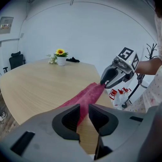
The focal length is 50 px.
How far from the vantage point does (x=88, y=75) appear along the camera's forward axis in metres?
0.387

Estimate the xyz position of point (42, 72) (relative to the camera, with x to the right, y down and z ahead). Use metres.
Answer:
(-0.295, -0.068, 0.307)

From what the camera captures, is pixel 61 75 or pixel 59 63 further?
pixel 59 63

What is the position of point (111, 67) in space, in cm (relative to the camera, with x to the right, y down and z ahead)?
(14.4, -6.3, 19.9)

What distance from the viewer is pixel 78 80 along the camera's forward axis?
0.938 feet

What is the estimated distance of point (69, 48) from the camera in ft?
2.606

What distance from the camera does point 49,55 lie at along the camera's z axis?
507 millimetres

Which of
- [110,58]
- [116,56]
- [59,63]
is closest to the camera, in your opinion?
[116,56]

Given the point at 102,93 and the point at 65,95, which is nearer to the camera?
the point at 65,95

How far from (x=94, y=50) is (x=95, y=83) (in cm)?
74.5

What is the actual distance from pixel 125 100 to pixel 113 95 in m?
0.458

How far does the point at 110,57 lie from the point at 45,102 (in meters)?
1.056

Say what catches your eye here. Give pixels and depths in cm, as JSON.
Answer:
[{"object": "potted sunflower", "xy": [61, 58], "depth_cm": 44.1}]

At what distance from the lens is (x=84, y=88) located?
0.233 metres

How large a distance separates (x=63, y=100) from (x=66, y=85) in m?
0.087

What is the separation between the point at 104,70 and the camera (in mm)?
224

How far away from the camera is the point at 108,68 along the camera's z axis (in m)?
0.208

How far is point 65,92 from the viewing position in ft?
0.619
